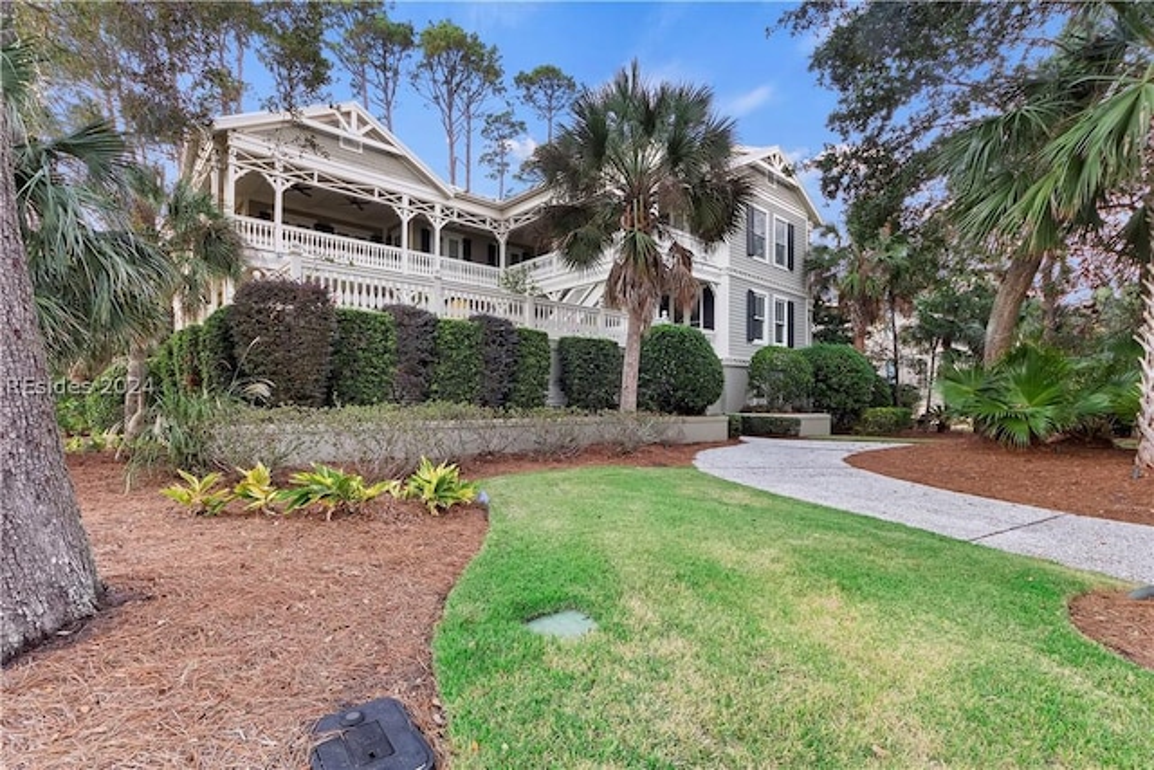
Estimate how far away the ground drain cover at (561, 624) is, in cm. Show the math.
Endpoints: (526, 624), (596, 624)
True size ≈ 35.5 cm
Apparent size = 596 − 526 = 70 px
Focal length ≈ 550 px
Depth = focal length × true size ÷ apparent size = 550 × 35.5 ÷ 70 = 278.9 cm
